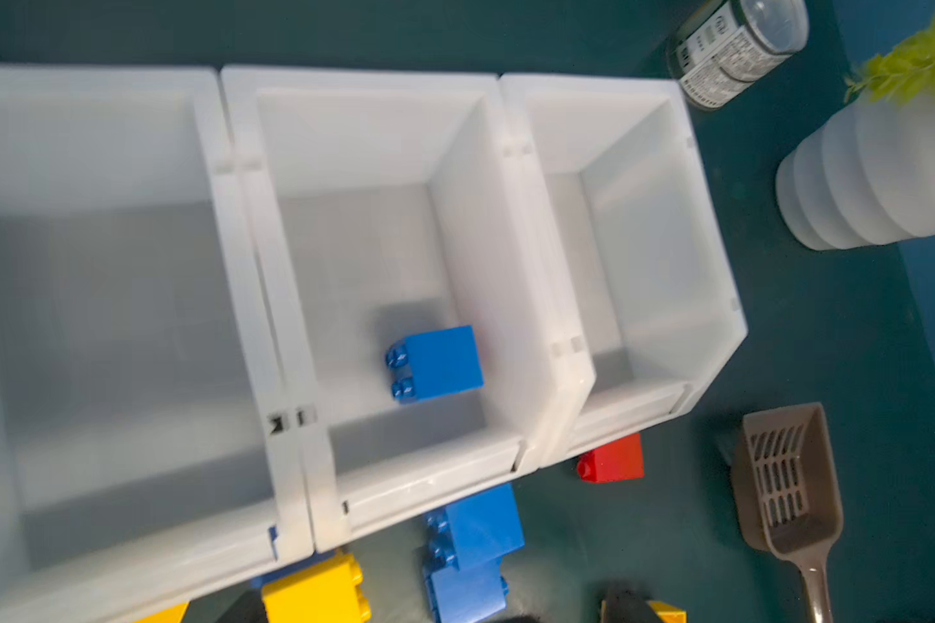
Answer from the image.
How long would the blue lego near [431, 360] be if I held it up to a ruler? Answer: 0.048 m
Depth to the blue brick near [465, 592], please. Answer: 0.229 m
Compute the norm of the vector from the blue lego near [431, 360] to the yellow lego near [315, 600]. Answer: 0.113 m
